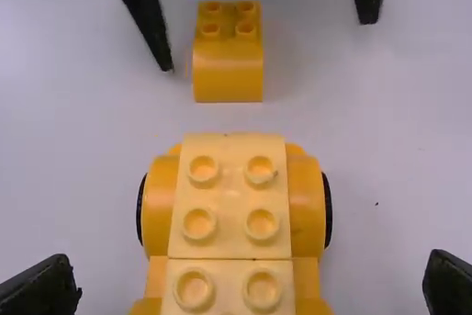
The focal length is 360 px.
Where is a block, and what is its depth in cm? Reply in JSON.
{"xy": [229, 73], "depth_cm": 15.9}
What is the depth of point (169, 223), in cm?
10.5
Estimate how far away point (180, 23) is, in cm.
20.2
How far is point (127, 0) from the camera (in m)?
0.14
